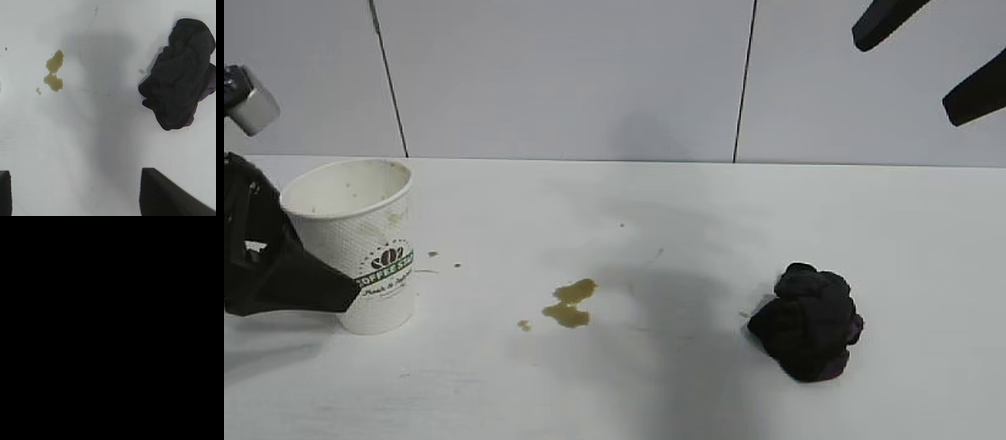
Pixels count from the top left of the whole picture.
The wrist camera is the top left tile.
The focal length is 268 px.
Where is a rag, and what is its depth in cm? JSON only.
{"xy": [178, 73], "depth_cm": 27.1}
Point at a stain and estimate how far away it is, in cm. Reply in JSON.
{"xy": [53, 71], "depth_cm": 41.3}
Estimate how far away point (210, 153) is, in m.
0.297
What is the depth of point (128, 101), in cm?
34.7
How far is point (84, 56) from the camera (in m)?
0.380
